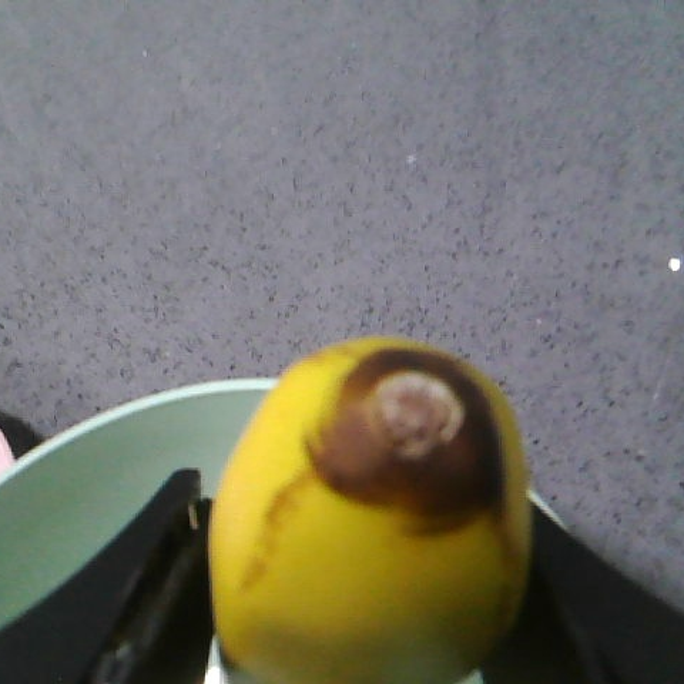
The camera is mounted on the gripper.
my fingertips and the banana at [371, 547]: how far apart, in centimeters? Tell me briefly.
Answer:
From the fingertips, the distance to the banana at [371, 547] comes to 5.1 centimeters.
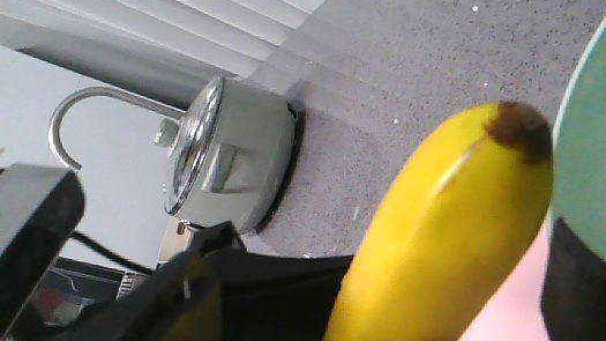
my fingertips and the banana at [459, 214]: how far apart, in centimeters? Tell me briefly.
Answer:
From the fingertips, the distance to the banana at [459, 214] comes to 2.8 centimeters.
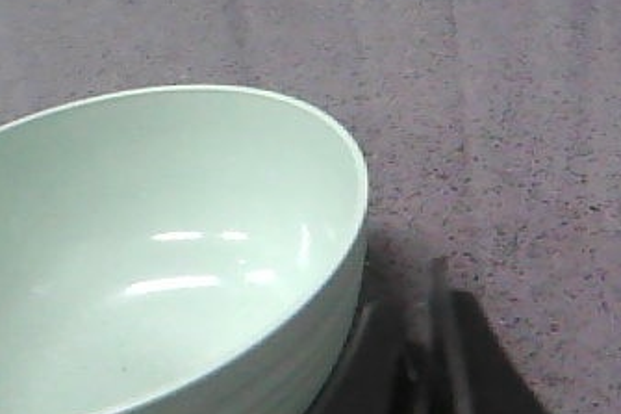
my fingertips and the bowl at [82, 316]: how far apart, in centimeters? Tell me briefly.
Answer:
From the fingertips, the distance to the bowl at [82, 316] comes to 32.3 centimeters.
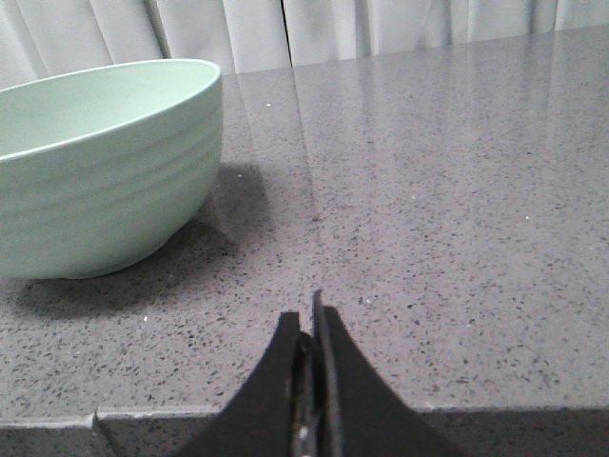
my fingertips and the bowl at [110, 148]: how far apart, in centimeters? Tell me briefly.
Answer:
From the fingertips, the distance to the bowl at [110, 148] comes to 14.3 centimeters.
